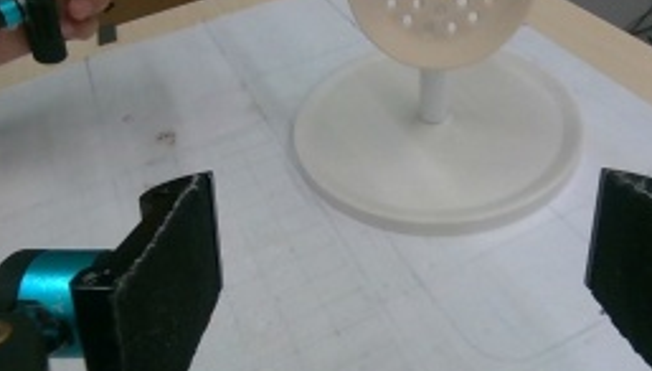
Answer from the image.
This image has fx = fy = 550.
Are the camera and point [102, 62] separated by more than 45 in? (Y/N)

N

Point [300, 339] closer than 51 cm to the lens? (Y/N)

Y

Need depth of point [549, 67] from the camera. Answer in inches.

17.5 in

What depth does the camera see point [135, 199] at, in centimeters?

39.9 cm

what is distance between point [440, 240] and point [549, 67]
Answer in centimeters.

20.6 cm

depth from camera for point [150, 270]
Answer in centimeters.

7.6 cm

